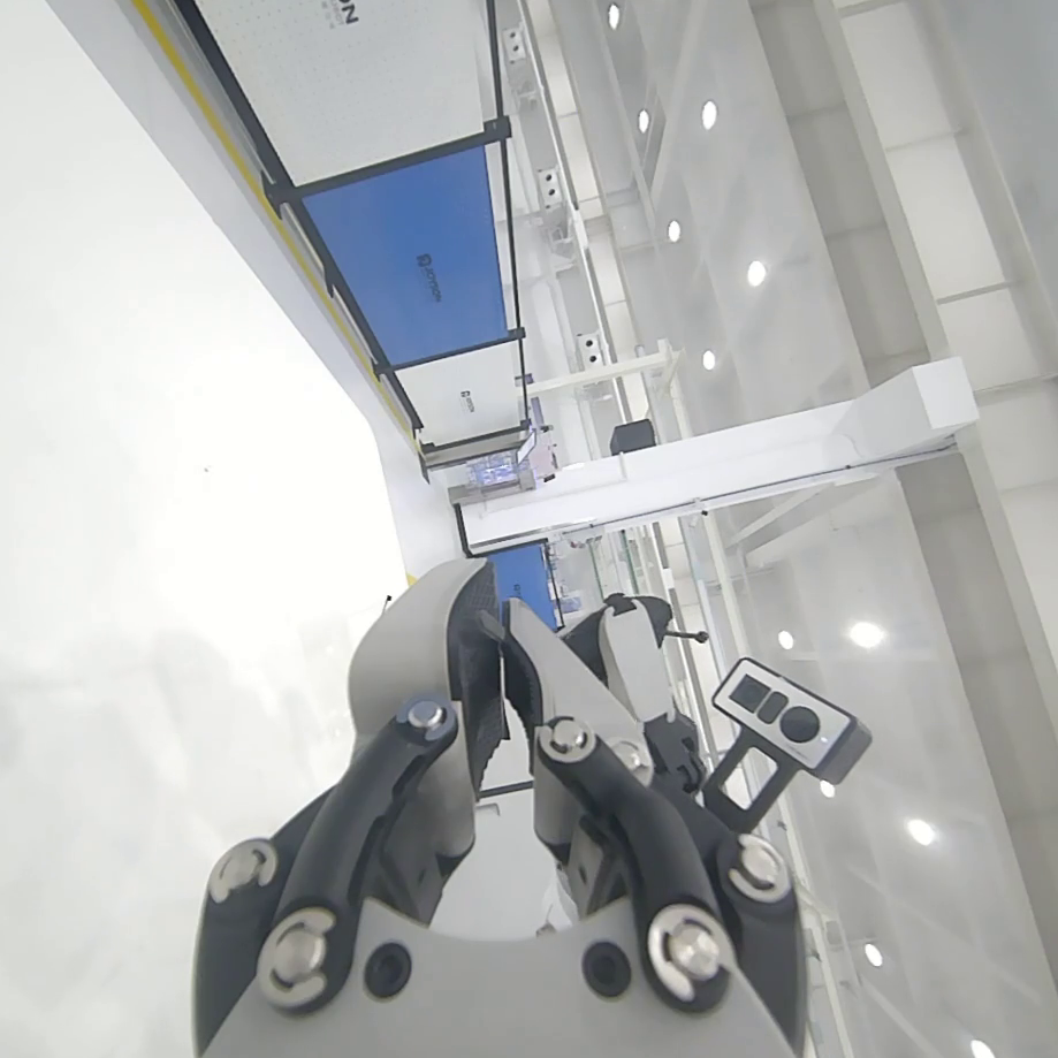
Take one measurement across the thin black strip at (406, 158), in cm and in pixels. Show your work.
Physical size ~ 84.5 cm
Opposite edges: (277, 199), (510, 126)
Size in pixels = sqrt((510 - 277)**2 + (199 - 126)**2) = 244 px
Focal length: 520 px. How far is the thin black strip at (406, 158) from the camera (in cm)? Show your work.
Distance from the camera = focal length * physical size / size in pixels = 520 * 84.5 / 244 = 180.1 cm
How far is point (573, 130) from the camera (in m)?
4.62
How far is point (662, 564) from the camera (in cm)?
495.7
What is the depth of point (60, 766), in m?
0.18
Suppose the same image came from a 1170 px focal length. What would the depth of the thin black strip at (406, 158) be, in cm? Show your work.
Distance from the camera = focal length * physical size / size in pixels = 1170 * 84.5 / 244 = 405.2 cm
